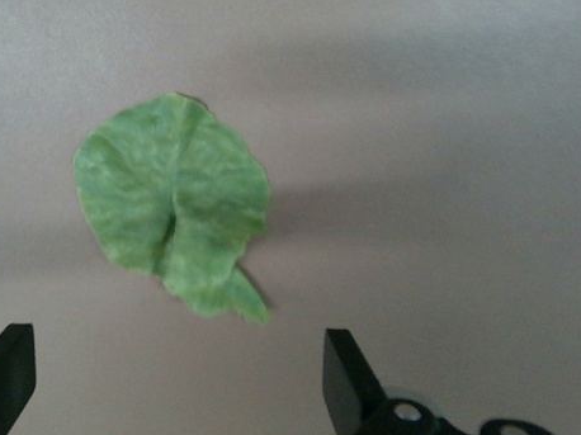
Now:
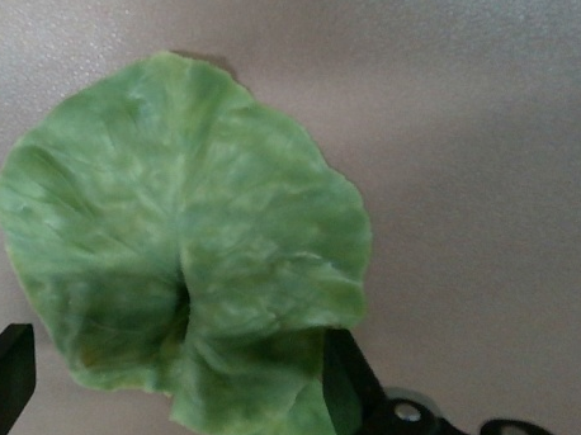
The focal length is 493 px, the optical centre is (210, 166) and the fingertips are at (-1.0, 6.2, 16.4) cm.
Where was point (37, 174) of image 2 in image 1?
[100, 149]
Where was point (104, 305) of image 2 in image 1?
[129, 221]
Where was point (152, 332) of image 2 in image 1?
[154, 237]
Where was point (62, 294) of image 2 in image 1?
[107, 213]
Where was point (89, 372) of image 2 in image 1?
[119, 254]
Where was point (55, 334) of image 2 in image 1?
[99, 237]
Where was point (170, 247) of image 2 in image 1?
[167, 191]
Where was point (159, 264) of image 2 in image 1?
[161, 199]
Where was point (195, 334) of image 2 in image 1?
[177, 235]
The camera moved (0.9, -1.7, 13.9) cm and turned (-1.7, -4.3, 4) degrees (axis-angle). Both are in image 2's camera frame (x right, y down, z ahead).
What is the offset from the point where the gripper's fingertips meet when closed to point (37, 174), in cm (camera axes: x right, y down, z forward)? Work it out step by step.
Match in image 1: (100, 149)
Lens distortion: small
Corrected for the turn = (100, 149) rotated by (1.7, 4.3, -4) degrees = (137, 141)
Parallax in x = 137 − 37 = 100 px
Pixels from centre = 137 − 210 = -73 px
Depth = (focal length × move right − pixels from centre × move ahead) / parallax = (493 × 0.9 − (-73) × 13.9) / 100 = (443.7 − (-1014.7)) / 100 = 1458.4 / 100 = 14.6 cm
Right of the camera = (x − centre x) × depth / focal length = (37 − 210) × 14.6 / 493 = -5.1 cm
Down from the camera = (y − centre y) × depth / focal length = (174 − 166) × 14.6 / 493 = 0.2 cm
Offset = (right, down, depth) − fingertips = (-5.1, 0.2, 14.6) − (-1.0, 6.2, 16.4) = (-4.1, -6.0, -1.8) cm
Between the fingers? no
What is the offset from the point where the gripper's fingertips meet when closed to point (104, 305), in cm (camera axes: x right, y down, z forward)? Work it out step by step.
Match in image 1: (129, 221)
Lens distortion: small
Corrected for the turn = (129, 221) rotated by (1.7, 4.3, -4) degrees = (170, 210)
Parallax in y = 210 − 305 = -95 px
Pixels from centre = 210 − 166 = 44 px
Depth = (focal length × move down − pixels from centre × move ahead) / parallax = (493 × (-1.7) − 44 × 13.9) / (-95) = (-838.1 − 611.6) / (-95) = -1449.7 / (-95) = 15.3 cm
Right of the camera = (x − centre x) × depth / focal length = (104 − 210) × 15.3 / 493 = -3.3 cm
Down from the camera = (y − centre y) × depth / focal length = (305 − 166) × 15.3 / 493 = 4.3 cm
Offset = (right, down, depth) − fingertips = (-3.3, 4.3, 15.3) − (-1.0, 6.2, 16.4) = (-2.3, -1.9, -1.1) cm
Between the fingers? no
